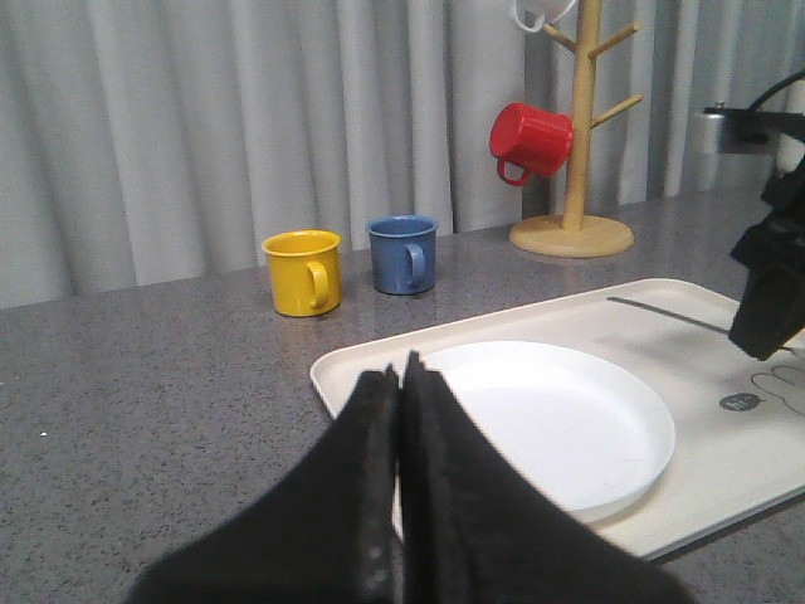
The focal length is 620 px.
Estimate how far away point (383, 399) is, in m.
0.106
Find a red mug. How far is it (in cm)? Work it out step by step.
Location: (527, 139)
Opposite edges: (490, 137), (568, 157)
Apparent size = sqrt((568 - 490)^2 + (157 - 137)^2) = 81 px
True size ≈ 9.4 cm
Depth = focal length * true size / apparent size = 620 * 9.4 / 81 = 72.0 cm
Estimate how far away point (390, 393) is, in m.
0.110
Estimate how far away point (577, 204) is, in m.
0.771
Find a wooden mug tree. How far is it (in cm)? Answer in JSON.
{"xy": [581, 126], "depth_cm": 73.5}
